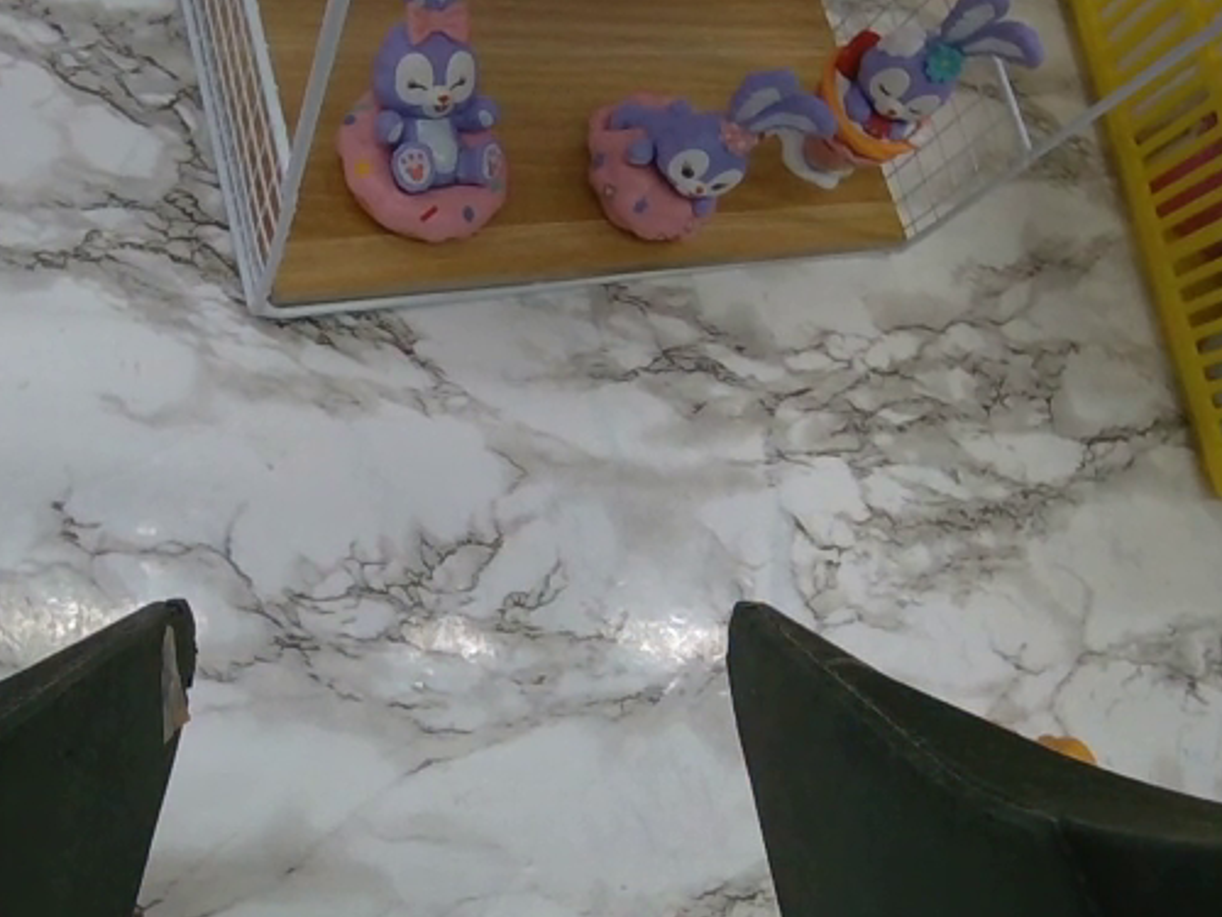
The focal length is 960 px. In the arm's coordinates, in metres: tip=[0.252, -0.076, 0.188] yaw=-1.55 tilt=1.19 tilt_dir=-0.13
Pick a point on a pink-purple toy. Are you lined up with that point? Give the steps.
Pink-purple toy: pixel (885, 81)
Going straight down, the gripper lands at: (295, 714)
Error right in the image ≈ 0.199 m
Error up in the image ≈ 0.235 m
Image right, in the arm's axes = (cos(yaw), sin(yaw)) = (cos(-1.55), sin(-1.55)) = (0.021, -1.000)
Image up, in the arm's axes = (-sin(yaw), cos(yaw)) = (1.000, 0.021)
Move = error right · image right + error up · image up = 0.199 · (0.021, -1.000) + 0.235 · (1.000, 0.021) = (0.239, -0.194) m
Goal = tip + move = (0.252, -0.076) + (0.239, -0.194) = (0.491, -0.270) m
Length of the move = √(0.239² + (-0.194)²) = 0.308 m
Lined up (within 0.02 m)? 0.308 ≥ 0.02, so no
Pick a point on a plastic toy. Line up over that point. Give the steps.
Plastic toy: pixel (668, 160)
Going straight down, the gripper lands at: (295, 714)
Error right in the image ≈ 0.113 m
Error up in the image ≈ 0.191 m
Image right, in the arm's axes = (cos(yaw), sin(yaw)) = (cos(-1.55), sin(-1.55)) = (0.021, -1.000)
Image up, in the arm's axes = (-sin(yaw), cos(yaw)) = (1.000, 0.021)
Move = error right · image right + error up · image up = 0.113 · (0.021, -1.000) + 0.191 · (1.000, 0.021) = (0.193, -0.109) m
Goal = tip + move = (0.252, -0.076) + (0.193, -0.109) = (0.445, -0.185) m
Length of the move = √(0.193² + (-0.109)²) = 0.222 m
Lined up already (within 0.02 m)? 0.222 ≥ 0.02, so no
